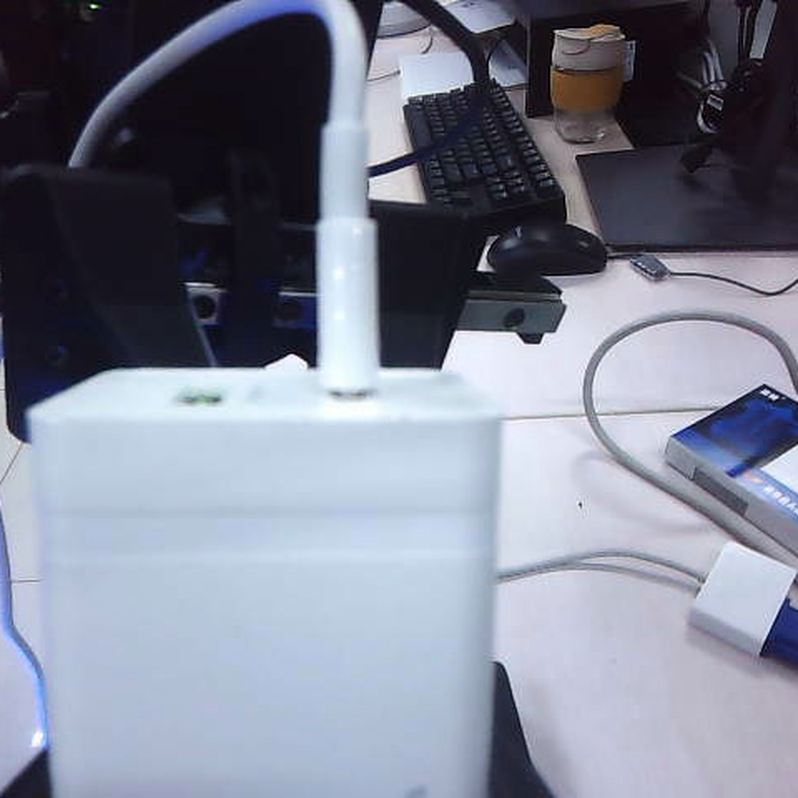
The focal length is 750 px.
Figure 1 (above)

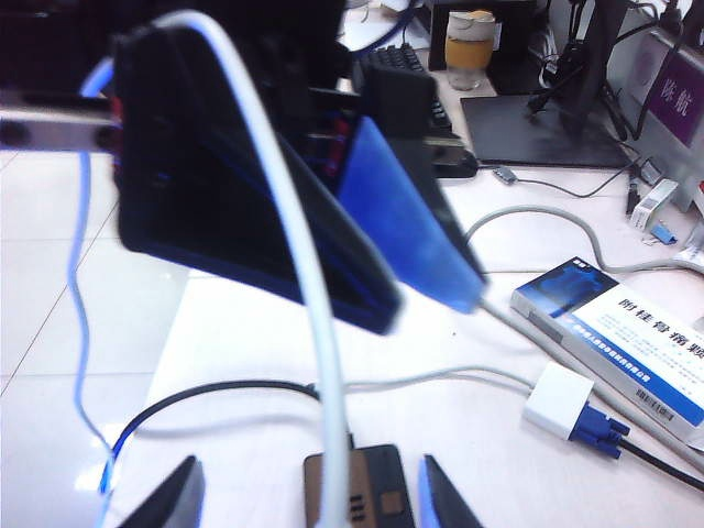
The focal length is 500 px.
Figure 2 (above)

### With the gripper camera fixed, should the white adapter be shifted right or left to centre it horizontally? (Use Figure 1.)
right

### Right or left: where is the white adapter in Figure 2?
right

